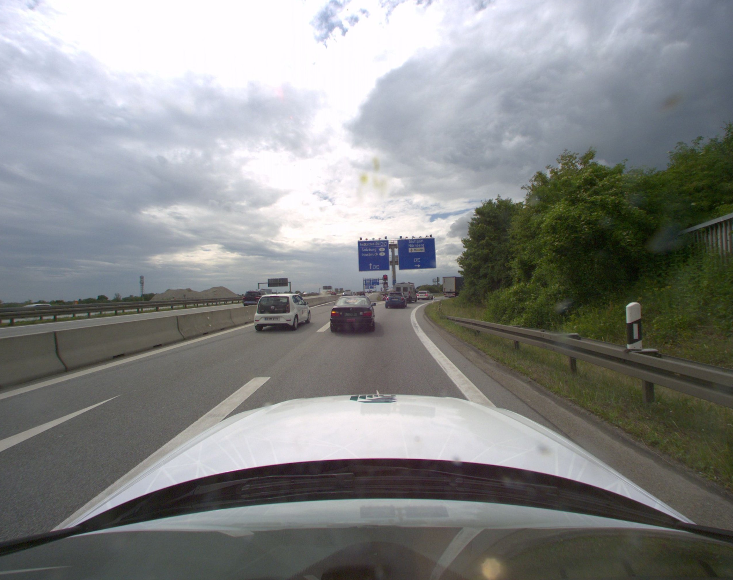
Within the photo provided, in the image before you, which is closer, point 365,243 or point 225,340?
point 225,340

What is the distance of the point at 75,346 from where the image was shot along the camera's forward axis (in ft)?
20.1

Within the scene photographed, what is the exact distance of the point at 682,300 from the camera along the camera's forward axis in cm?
646

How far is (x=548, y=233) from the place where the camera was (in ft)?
32.8

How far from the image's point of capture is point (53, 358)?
5.64m

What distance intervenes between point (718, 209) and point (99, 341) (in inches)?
631

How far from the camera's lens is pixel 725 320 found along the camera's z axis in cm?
484

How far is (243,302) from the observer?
26989 millimetres

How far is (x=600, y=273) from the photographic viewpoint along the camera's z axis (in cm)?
964

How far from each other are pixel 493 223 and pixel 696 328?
1808 cm

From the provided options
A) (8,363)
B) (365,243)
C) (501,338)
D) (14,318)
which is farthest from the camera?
(365,243)

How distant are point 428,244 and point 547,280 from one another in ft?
135

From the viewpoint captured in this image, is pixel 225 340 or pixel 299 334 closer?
pixel 225 340

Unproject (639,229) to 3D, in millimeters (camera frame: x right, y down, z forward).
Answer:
(8494, -1839, 8612)

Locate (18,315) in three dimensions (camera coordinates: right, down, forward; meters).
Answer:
(-18.29, 1.30, 14.98)

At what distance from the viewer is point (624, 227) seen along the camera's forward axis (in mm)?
8478

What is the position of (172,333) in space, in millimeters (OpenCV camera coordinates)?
(-6145, 1366, 8970)

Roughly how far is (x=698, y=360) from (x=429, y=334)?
6.00 metres

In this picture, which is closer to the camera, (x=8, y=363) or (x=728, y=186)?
(x=8, y=363)

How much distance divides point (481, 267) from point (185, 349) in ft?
70.9

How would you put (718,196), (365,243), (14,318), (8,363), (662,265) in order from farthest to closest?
(365,243) → (14,318) → (718,196) → (662,265) → (8,363)

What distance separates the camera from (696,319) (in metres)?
6.21

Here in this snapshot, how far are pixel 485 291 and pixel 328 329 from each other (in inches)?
552
